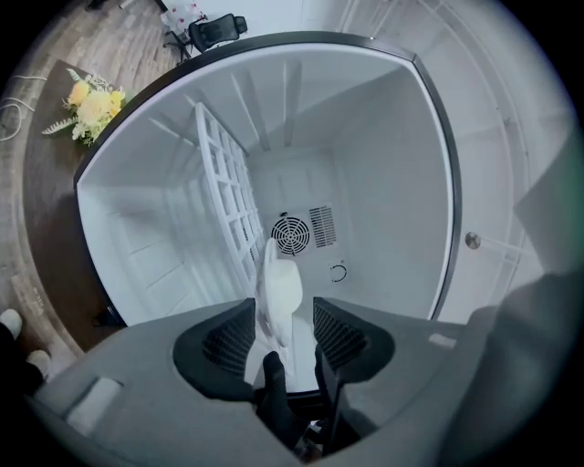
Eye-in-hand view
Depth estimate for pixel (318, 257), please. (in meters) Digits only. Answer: 0.309
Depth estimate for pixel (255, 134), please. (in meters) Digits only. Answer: 0.167
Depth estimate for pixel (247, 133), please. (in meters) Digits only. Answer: 0.159
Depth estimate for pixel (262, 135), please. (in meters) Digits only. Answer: 0.175
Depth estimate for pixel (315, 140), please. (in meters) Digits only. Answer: 0.224
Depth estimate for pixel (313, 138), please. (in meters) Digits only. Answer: 0.213
